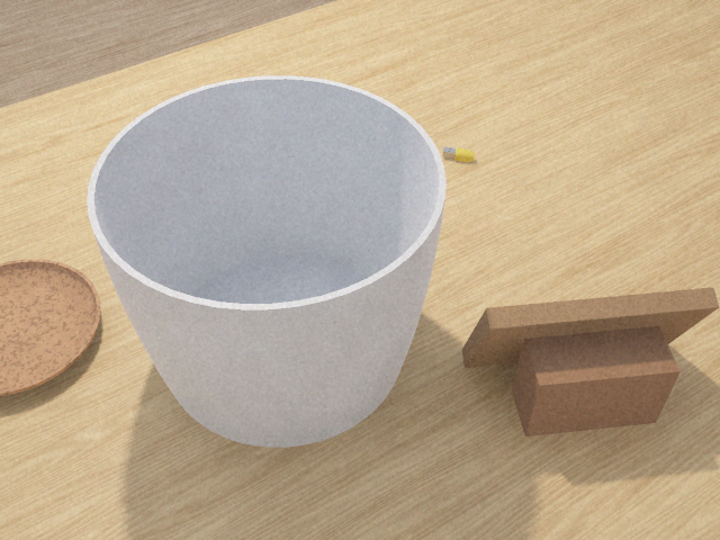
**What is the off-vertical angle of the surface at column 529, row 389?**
Around 0 deg

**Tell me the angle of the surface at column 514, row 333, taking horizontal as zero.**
Around 68 deg

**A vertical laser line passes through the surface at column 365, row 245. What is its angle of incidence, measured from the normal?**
Around 81 deg

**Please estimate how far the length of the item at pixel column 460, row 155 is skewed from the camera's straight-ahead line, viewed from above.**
Around 76 deg

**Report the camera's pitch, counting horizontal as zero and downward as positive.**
Around 47 deg

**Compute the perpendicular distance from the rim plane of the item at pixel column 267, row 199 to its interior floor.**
Around 16.5 cm

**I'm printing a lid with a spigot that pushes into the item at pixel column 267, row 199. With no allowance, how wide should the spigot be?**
Around 21.6 cm

